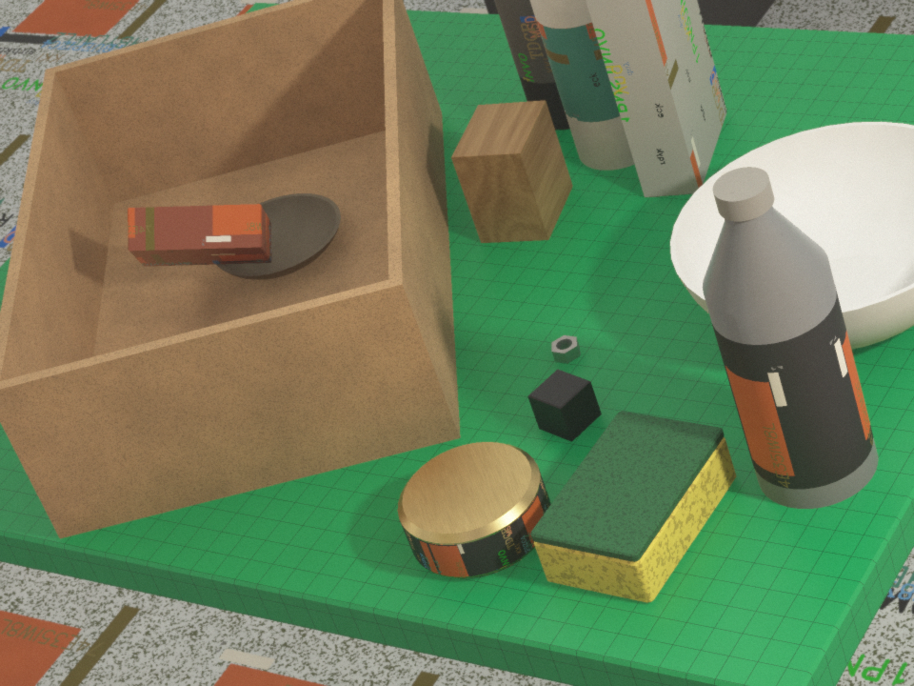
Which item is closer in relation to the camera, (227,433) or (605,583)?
(605,583)

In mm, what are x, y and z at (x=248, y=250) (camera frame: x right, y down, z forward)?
(-138, -61, 1706)

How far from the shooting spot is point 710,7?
10.498 feet

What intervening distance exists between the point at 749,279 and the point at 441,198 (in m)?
0.45

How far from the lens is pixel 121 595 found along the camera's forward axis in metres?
2.77

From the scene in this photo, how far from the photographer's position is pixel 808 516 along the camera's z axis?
4.679 ft

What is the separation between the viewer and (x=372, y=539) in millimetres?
1519

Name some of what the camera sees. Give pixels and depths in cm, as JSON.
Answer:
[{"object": "nut", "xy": [566, 349], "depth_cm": 159.6}, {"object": "bowl", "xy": [293, 235], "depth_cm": 179.1}]

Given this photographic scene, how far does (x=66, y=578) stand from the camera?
282.5cm

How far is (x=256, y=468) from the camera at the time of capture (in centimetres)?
157.9

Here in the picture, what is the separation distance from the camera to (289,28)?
1821mm

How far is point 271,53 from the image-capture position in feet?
6.01

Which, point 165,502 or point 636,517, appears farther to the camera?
point 165,502

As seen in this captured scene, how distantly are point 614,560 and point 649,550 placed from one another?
0.02 m

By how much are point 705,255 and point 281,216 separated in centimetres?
35.7

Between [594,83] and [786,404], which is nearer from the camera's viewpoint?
[786,404]

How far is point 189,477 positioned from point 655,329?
0.30 m

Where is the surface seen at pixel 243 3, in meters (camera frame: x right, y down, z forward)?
(-0.312, -0.496, 3.772)
